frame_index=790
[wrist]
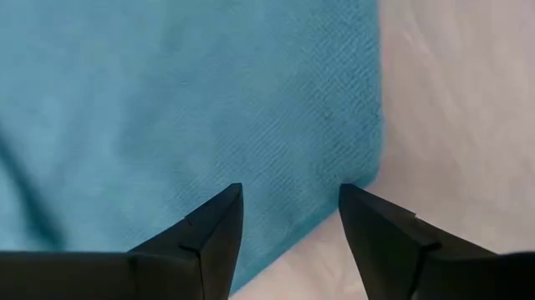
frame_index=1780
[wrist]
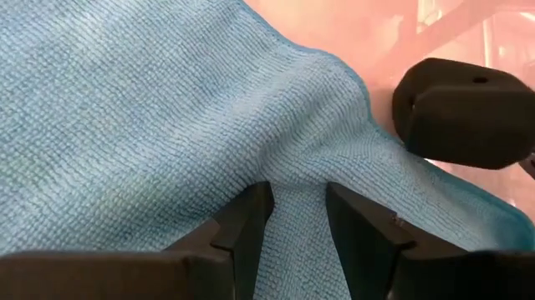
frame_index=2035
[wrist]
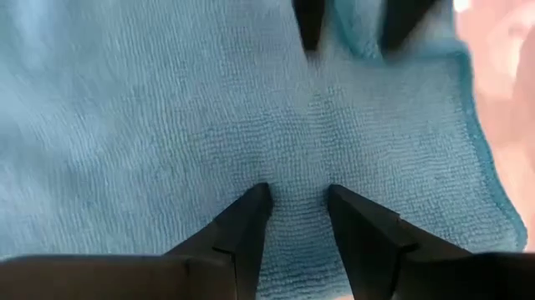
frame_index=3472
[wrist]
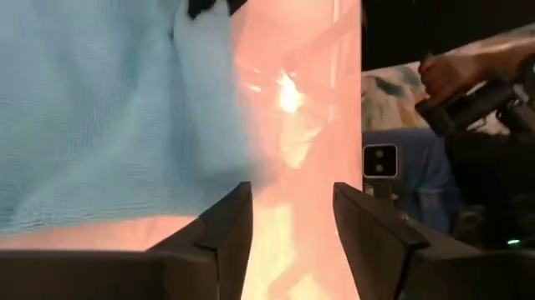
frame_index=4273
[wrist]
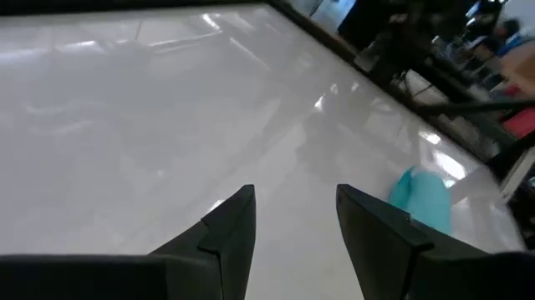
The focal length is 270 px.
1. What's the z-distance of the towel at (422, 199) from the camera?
338 mm.
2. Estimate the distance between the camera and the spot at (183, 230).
206 mm.
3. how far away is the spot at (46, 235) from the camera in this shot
165 mm.
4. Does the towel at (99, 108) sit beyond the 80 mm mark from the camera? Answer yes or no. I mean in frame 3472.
Yes.
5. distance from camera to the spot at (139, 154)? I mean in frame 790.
140 mm.
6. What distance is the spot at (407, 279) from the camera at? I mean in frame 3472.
61 mm.
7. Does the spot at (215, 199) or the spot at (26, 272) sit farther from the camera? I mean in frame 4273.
The spot at (215, 199).
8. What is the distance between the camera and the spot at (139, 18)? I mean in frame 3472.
158 mm.
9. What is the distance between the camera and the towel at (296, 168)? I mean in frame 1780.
107 mm.
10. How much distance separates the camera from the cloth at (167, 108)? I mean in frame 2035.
110 mm.
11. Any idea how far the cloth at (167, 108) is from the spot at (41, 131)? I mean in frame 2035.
47 mm.
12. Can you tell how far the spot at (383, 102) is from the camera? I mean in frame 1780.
133 mm.
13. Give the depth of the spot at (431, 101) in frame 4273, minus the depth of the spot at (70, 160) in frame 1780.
680 mm.
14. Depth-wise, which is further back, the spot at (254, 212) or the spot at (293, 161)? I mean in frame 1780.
The spot at (293, 161).
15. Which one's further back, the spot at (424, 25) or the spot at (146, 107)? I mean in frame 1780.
The spot at (424, 25).
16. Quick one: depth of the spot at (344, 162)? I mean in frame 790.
118 mm.
